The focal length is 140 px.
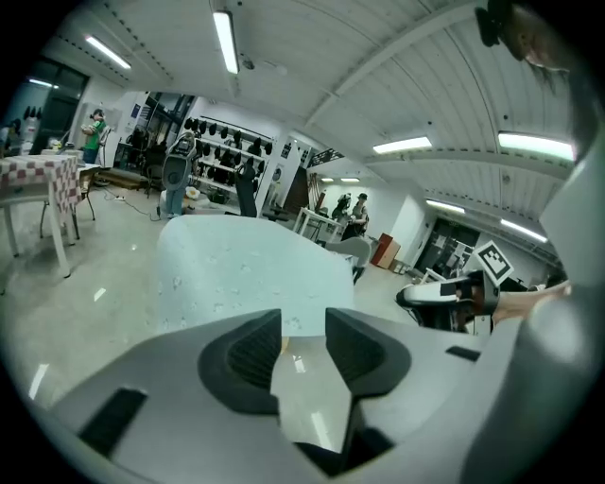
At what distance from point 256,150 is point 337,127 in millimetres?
1965

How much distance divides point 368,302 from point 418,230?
393.2 cm

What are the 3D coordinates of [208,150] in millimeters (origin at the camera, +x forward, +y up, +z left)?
(2289, 1772, 1886)

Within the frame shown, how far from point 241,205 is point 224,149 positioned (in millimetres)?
2132

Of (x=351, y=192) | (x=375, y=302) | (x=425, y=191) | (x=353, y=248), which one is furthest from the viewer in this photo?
(x=351, y=192)

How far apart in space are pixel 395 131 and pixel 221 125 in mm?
3379

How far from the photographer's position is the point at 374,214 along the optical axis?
174.12 inches

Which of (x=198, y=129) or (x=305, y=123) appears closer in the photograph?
(x=198, y=129)

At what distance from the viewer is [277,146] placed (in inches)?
121.22

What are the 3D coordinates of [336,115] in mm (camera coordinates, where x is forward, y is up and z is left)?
(2386, 2569, -699)

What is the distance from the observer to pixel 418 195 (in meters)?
3.60

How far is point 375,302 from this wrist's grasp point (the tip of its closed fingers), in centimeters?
232.2

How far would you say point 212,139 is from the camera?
228.0 cm

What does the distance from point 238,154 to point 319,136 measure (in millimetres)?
2102

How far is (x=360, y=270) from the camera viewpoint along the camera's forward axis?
1.01 meters

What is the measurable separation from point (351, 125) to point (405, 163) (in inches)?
64.11

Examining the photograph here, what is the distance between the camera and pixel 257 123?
235.62 inches

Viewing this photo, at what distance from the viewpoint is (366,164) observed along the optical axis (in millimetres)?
3682

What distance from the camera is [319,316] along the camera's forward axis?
0.847 ft

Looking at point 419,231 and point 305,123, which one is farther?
point 419,231

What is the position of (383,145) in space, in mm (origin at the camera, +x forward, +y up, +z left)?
(2111, 1705, -1466)

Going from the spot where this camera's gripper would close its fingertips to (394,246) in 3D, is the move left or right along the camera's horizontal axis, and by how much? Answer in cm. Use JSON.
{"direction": "right", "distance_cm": 275.6}

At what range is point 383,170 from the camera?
388.2cm

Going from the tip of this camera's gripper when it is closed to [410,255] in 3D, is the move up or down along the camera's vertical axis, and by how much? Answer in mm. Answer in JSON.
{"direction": "down", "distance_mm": 564}

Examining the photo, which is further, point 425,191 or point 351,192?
point 351,192

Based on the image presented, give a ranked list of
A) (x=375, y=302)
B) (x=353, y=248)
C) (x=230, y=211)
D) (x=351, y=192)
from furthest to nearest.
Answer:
(x=351, y=192) → (x=230, y=211) → (x=375, y=302) → (x=353, y=248)

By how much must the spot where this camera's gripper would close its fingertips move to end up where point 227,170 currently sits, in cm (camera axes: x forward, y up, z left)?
(252.7, 149.3, 158.9)
